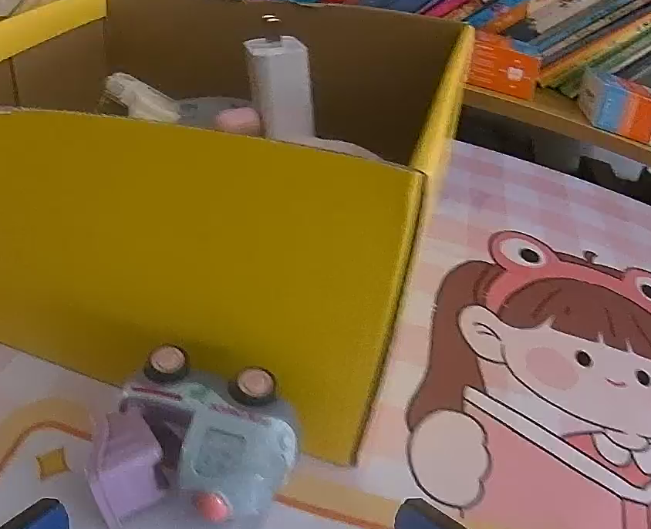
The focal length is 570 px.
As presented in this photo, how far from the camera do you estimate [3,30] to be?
0.263 metres

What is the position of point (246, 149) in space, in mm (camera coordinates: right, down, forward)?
(-18, -28, 138)

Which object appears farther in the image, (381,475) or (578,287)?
(578,287)

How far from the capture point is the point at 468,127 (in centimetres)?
50.0

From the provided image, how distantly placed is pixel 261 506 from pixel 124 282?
0.276 feet

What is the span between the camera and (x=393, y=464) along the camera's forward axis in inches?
8.10

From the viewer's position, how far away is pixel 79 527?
16.7 cm

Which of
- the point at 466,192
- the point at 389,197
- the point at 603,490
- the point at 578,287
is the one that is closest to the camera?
the point at 389,197

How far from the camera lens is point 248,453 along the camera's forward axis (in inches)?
6.38

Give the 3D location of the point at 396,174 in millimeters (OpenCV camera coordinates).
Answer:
(17, -21, 132)

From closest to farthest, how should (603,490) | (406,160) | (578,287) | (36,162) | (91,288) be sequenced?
(36,162) < (91,288) < (603,490) < (578,287) < (406,160)

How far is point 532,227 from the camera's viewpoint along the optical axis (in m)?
0.363

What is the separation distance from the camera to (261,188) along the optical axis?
14.4cm

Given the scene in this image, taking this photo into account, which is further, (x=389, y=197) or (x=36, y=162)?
(x=36, y=162)

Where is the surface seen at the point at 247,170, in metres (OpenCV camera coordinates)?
(-0.019, -0.024, 0.142)

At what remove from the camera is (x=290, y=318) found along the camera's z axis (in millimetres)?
166

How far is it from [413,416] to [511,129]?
377mm

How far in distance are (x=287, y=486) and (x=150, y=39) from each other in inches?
11.68

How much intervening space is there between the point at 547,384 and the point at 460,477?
7.3 centimetres

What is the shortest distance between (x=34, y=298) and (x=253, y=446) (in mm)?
105

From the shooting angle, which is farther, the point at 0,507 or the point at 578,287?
the point at 578,287

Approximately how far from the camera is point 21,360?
0.222 meters

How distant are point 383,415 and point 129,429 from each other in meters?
0.104
